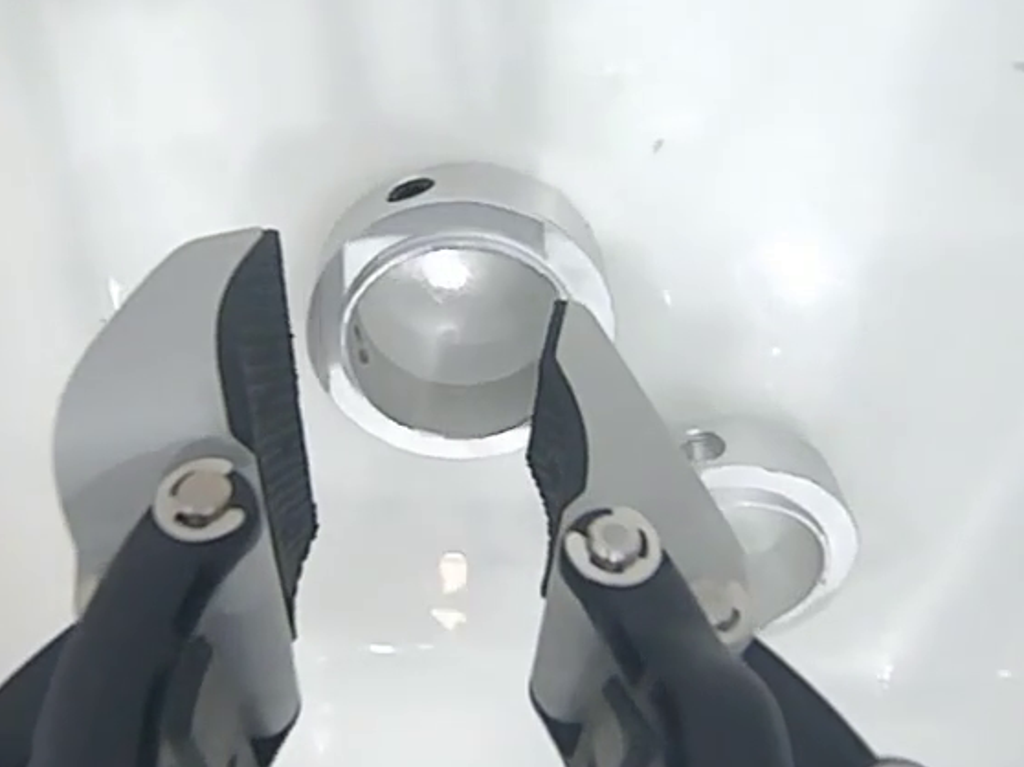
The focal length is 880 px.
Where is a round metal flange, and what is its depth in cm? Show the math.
Pixel: (441, 276)
Edges: (360, 423), (547, 185)
Apparent size = sqrt((547 - 360)**2 + (423 - 185)**2) = 303 px
Real size ~ 4.8 cm
Depth = focal length * real size / apparent size = 880 * 4.8 / 303 = 13.9 cm
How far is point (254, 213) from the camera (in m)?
0.15
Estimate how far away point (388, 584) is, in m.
0.19
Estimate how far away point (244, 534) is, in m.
0.09
